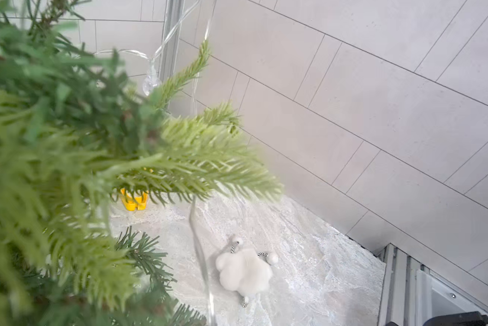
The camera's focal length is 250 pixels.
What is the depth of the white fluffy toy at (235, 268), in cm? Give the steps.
Physical size ≈ 8.9 cm
Edge pixels: (216, 260), (268, 283)
Size in pixels = √((268 - 216)² + (283 - 260)²) = 57 px
Distance = focal length · physical size / size in pixels = 250 · 8.9 / 57 = 39.0 cm
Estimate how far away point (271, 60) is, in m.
0.578
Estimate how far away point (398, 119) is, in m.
0.484
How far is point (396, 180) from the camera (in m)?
0.529
